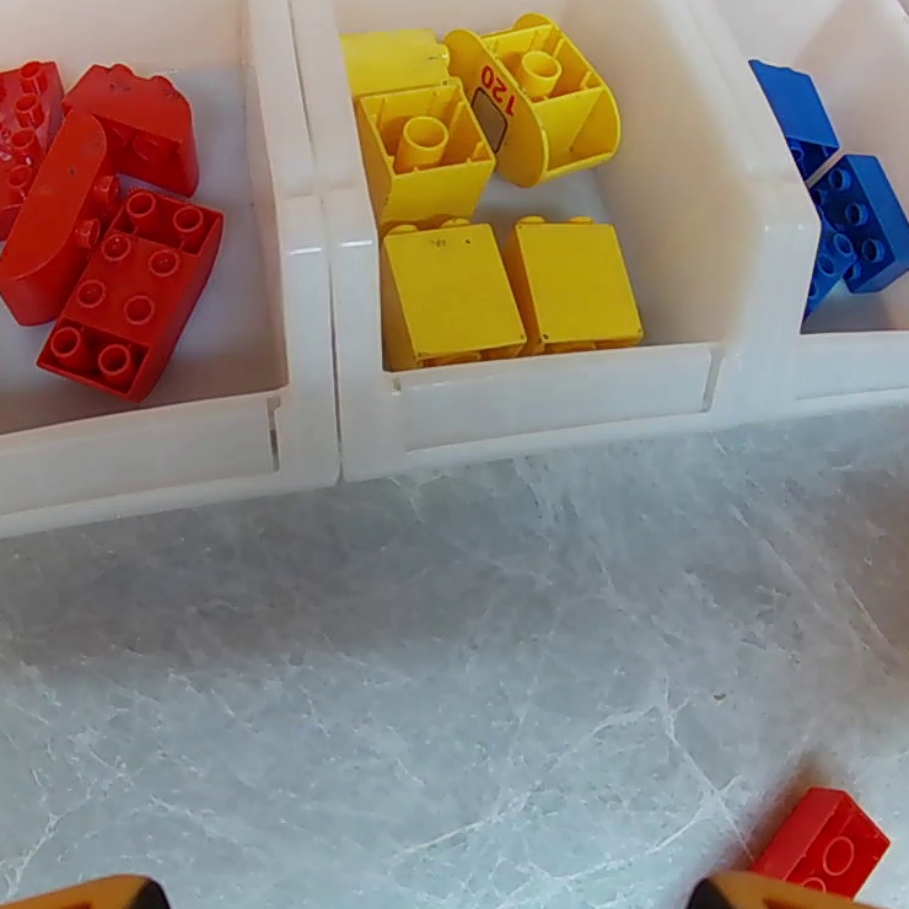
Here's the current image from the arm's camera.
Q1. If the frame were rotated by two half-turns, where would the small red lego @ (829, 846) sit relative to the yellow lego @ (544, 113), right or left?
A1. Right.

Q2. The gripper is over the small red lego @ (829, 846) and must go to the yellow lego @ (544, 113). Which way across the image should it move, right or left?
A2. Left.

